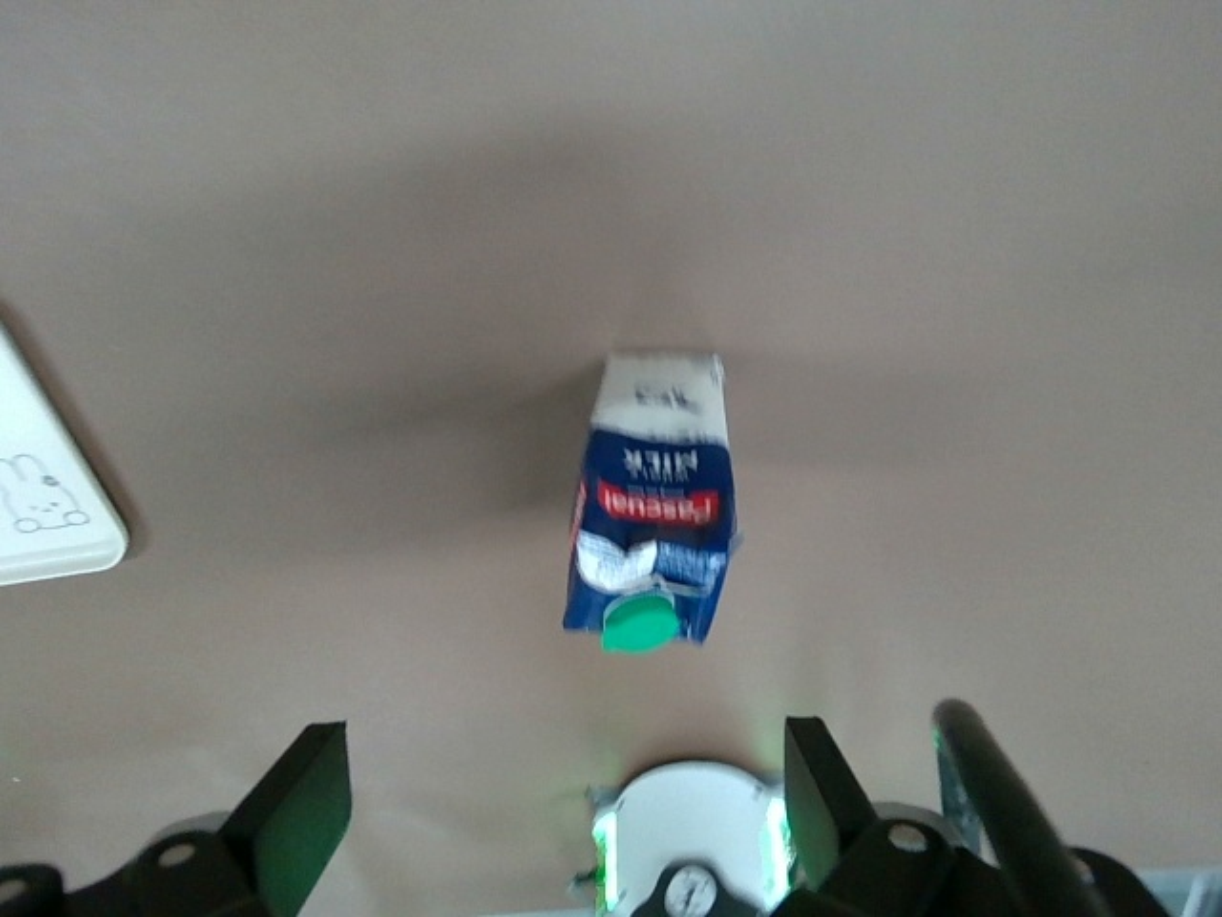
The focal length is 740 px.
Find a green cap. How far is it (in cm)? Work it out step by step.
Position in the image: (642, 621)
Edges: (604, 622), (678, 622)
Size in the image = 678 - 604 = 74 px
True size ~ 3.2 cm
Distance = focal length * true size / size in the image = 740 * 3.2 / 74 = 32.0 cm
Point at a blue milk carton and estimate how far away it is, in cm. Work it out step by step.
Position in the image: (655, 491)
Edges: (578, 494), (733, 509)
Size in the image = sqrt((733 - 578)**2 + (509 - 494)**2) = 156 px
True size ~ 7.1 cm
Distance = focal length * true size / size in the image = 740 * 7.1 / 156 = 33.7 cm
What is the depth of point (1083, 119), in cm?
39.4
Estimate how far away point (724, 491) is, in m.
0.34
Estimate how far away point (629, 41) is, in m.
0.38
